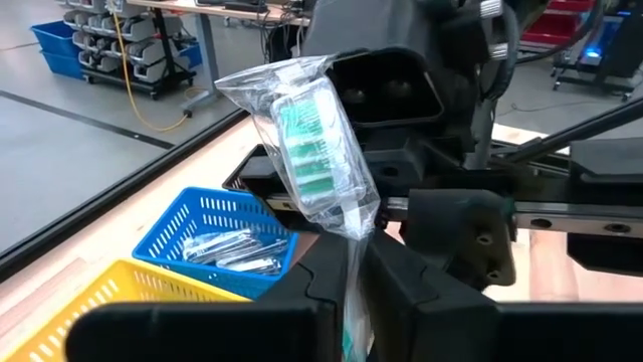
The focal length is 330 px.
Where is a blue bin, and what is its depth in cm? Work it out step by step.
Position in the image: (52, 33)
Endpoints: (52, 22), (58, 55)
Apparent size = √((58 − 52)² + (55 − 22)²) = 34 px
Physical size ≈ 33.1 cm
Distance from the camera = focal length × physical size / apparent size = 330 × 33.1 / 34 = 321.3 cm
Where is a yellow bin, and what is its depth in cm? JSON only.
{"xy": [133, 282], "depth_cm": 31.3}
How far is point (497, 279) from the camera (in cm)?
13.1
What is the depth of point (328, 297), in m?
0.061
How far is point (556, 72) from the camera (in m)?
3.515
